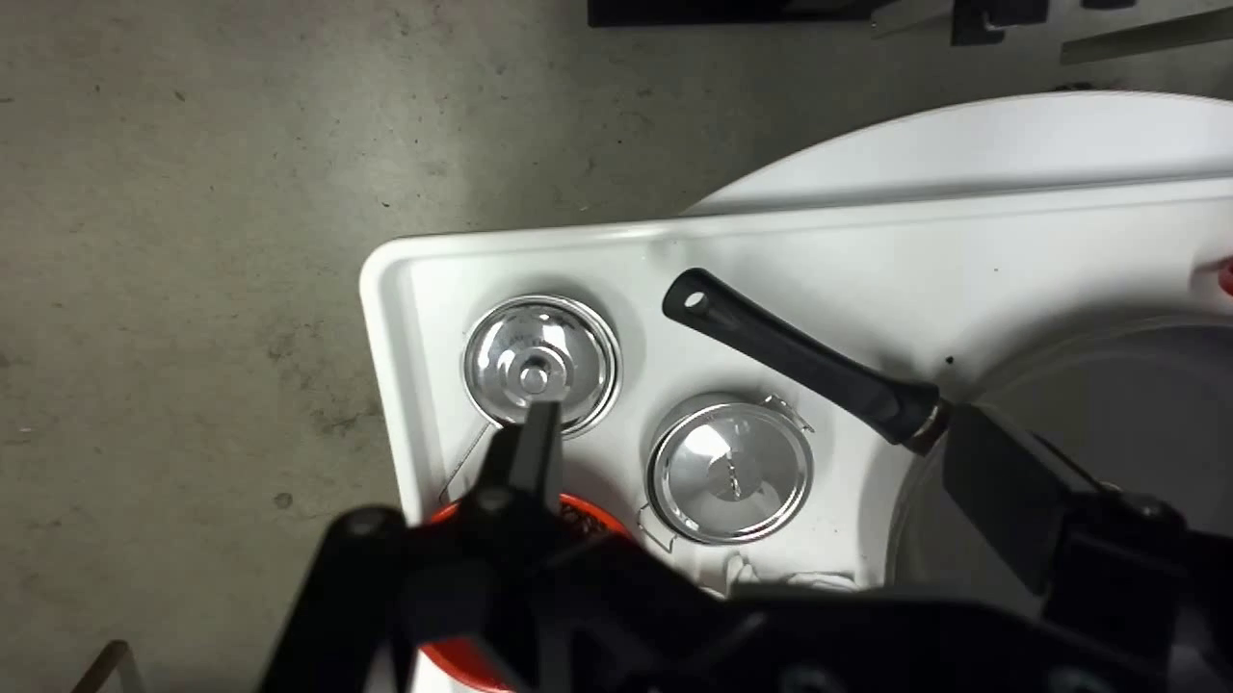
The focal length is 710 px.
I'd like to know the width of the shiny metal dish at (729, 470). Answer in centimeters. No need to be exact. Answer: 10 cm
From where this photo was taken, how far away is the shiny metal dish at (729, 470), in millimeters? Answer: 442 mm
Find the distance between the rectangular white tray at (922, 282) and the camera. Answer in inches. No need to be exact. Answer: 17 in
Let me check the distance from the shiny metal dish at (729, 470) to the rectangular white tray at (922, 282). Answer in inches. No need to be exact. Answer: 7 in
